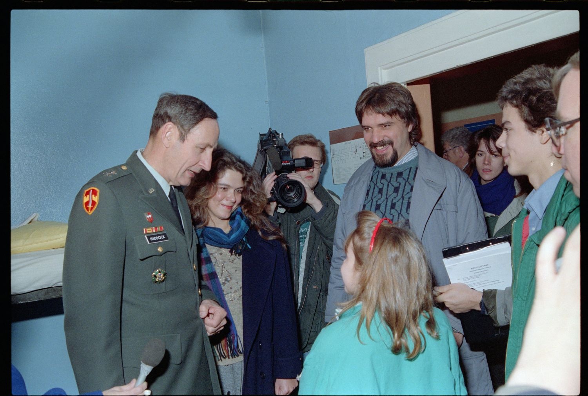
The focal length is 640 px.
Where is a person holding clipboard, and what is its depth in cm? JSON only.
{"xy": [536, 208], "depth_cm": 170.2}
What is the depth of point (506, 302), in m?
1.811
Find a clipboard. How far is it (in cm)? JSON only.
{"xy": [474, 318], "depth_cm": 189.6}
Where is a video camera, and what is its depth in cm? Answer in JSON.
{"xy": [282, 166], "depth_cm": 225.0}
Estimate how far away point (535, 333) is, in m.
1.191
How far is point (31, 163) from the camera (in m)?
1.773
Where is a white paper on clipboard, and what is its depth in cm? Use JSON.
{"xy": [482, 267], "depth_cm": 186.8}
